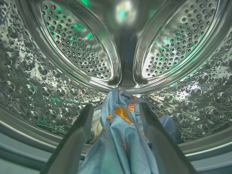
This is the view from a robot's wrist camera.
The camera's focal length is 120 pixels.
Tell me the distance between the point at <3, 149> and the point at <14, 144>. Give it in centimeters.
1.2
What's the spatial distance between the point at <36, 138> and the point at <40, 132>, in centimeters?
1.0
Depth to the point at <36, 138>, please. Give it in centimeters.
15.8
For this image, determine the depth of the point at <3, 149>. Give it in centimeters.
13.2
Camera distance of the point at <14, 144>, in centimeters?
14.1
